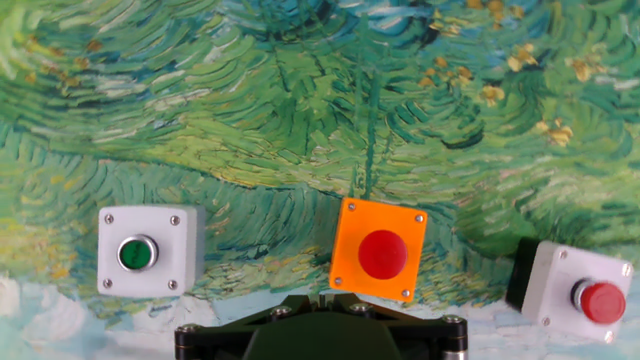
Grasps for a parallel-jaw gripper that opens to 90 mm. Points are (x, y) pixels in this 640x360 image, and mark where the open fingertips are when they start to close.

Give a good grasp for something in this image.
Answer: [[144, 298], [147, 197]]

